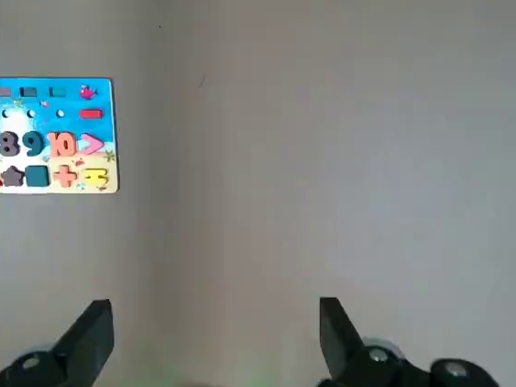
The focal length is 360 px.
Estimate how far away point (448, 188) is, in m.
0.562
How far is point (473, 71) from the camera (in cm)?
52.4
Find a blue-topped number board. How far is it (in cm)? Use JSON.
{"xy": [22, 135], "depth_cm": 54.5}
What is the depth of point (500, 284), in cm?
59.6
